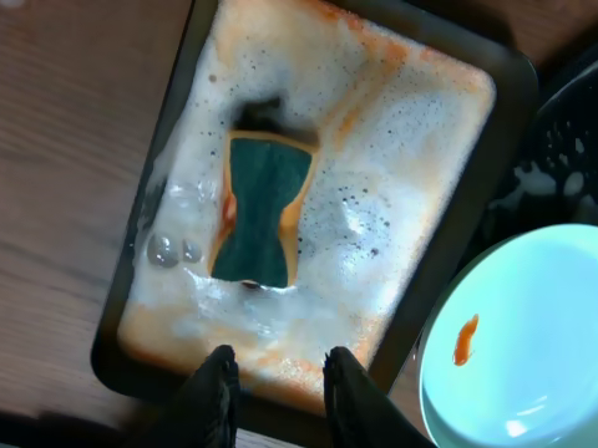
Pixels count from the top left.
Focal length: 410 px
(1) What's the actual width across the green-yellow sponge near column 258, row 213?
Solution: Approximately 1.8 inches
(2) What's the biggest dimension of the green-yellow sponge near column 258, row 213?
Solution: Approximately 3.5 inches
(3) Can you estimate how far the green-yellow sponge near column 258, row 213 is from the rectangular rusty-orange tray near column 403, row 125?
Solution: Approximately 4.1 inches
